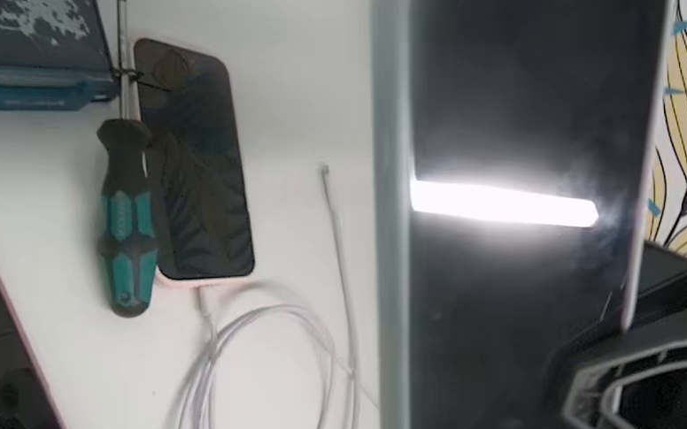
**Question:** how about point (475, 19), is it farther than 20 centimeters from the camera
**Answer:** No.

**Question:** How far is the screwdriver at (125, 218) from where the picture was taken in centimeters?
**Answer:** 33.1 centimeters.

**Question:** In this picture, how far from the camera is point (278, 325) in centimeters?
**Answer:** 41.7 centimeters.

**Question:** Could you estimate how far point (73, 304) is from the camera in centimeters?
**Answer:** 32.7 centimeters.

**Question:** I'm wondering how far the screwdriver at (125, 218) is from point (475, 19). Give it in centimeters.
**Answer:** 26.2 centimeters.

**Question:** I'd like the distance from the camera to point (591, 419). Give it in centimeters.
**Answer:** 15.6 centimeters.

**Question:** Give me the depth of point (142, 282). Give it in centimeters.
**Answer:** 33.5 centimeters.

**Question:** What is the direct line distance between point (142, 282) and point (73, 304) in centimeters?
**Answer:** 3.5 centimeters.

